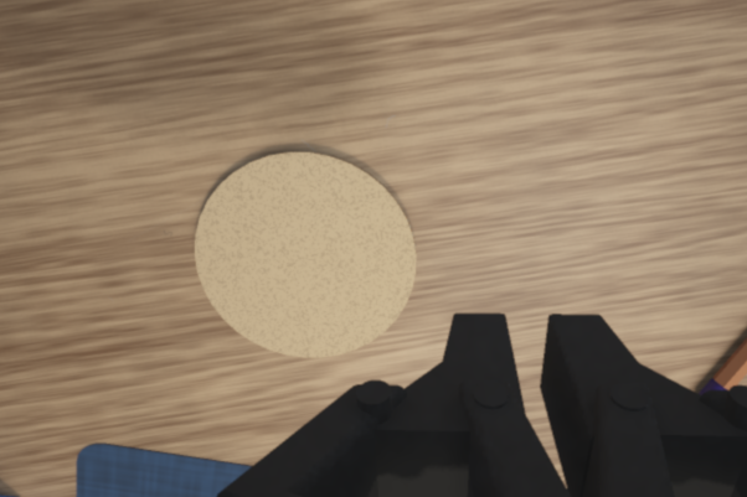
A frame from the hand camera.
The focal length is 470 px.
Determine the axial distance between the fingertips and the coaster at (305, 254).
Around 113 mm forward.

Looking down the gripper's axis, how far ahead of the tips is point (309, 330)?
109 mm from the fingertips.

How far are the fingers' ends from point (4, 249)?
It measures 234 mm.

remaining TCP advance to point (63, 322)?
About 105 mm.

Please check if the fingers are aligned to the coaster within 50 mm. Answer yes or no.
no

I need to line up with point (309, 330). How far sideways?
Maybe 76 mm to the left.

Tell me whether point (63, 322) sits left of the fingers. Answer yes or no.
yes

